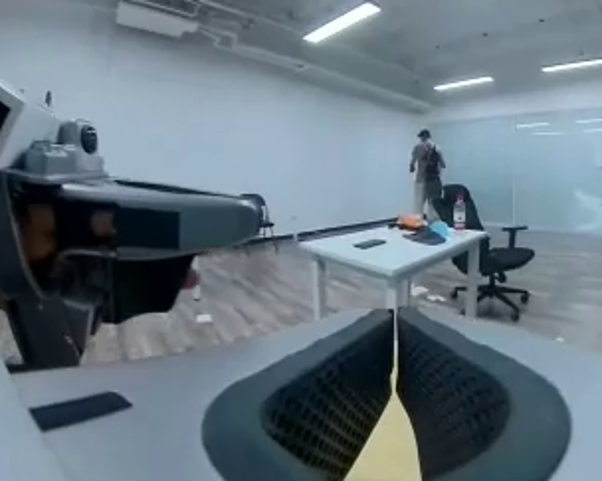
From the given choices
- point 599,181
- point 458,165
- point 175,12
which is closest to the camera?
point 175,12

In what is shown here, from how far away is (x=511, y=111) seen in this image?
181.51 inches

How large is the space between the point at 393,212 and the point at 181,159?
429.2cm

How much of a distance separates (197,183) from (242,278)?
1.684m

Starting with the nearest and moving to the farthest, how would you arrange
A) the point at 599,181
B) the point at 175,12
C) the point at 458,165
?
the point at 175,12
the point at 599,181
the point at 458,165

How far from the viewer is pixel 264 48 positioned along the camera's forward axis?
386.9 centimetres

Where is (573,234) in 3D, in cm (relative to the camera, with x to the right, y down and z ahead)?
(470.3, 17.8, 394.5)

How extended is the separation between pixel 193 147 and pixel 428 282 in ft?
11.642

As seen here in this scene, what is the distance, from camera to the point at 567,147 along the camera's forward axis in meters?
3.860

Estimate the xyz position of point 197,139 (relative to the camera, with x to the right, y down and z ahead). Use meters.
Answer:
(-1.525, -1.354, 4.210)

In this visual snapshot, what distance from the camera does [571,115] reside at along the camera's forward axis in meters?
3.651

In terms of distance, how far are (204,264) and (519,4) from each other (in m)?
5.740

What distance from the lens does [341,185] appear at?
218.97 inches

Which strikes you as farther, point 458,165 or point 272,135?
point 458,165

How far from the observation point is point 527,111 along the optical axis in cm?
433.9

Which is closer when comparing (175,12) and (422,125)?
(175,12)

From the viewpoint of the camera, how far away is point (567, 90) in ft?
11.751

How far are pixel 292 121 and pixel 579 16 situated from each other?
520.2 centimetres

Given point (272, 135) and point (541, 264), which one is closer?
point (541, 264)

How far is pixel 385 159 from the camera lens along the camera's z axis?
235.57 inches

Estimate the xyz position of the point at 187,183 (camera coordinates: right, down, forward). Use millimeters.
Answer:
(-1611, -743, 4274)

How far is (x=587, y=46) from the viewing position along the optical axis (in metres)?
2.978

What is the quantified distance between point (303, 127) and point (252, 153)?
3.381ft
